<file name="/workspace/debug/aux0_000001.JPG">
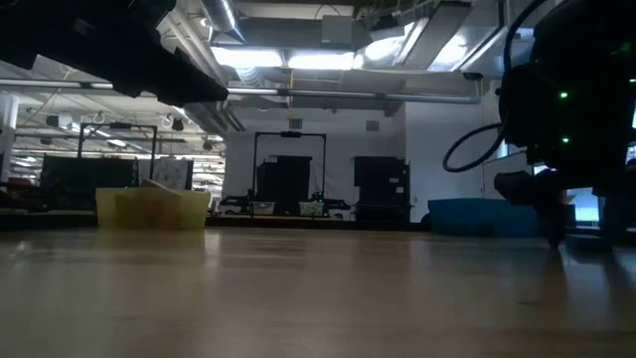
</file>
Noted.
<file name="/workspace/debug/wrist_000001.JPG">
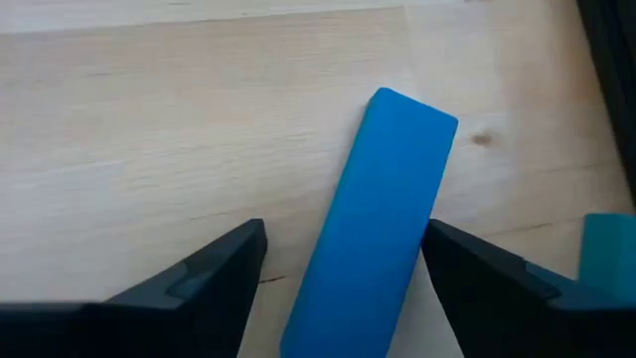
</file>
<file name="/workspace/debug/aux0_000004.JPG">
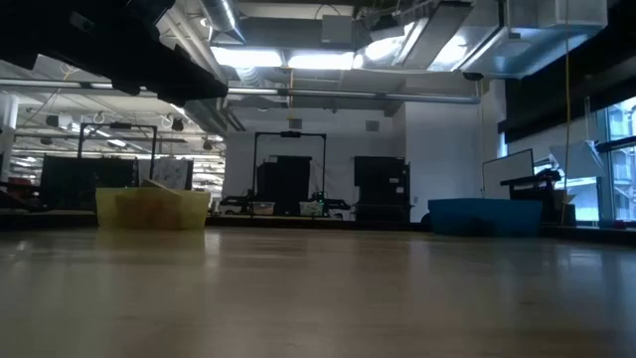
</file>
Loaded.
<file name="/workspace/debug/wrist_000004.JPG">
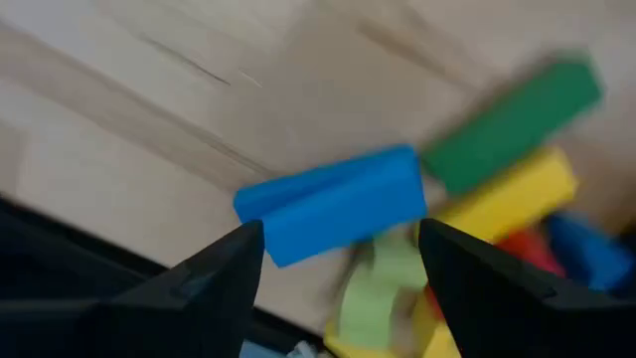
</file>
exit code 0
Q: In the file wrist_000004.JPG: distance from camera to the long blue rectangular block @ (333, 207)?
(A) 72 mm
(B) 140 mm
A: B
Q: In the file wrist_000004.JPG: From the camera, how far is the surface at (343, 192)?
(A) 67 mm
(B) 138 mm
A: B
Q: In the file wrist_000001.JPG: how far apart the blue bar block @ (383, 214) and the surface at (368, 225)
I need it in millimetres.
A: 6 mm
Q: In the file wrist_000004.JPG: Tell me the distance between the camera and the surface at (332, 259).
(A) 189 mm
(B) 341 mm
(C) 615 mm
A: A
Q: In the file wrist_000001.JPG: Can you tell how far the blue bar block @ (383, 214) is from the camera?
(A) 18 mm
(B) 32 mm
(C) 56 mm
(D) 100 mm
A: D
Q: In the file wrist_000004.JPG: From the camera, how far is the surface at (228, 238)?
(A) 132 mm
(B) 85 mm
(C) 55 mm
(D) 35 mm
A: B
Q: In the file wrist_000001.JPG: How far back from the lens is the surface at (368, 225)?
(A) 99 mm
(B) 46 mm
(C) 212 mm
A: A
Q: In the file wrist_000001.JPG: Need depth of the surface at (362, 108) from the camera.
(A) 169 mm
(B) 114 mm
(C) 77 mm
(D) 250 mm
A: B
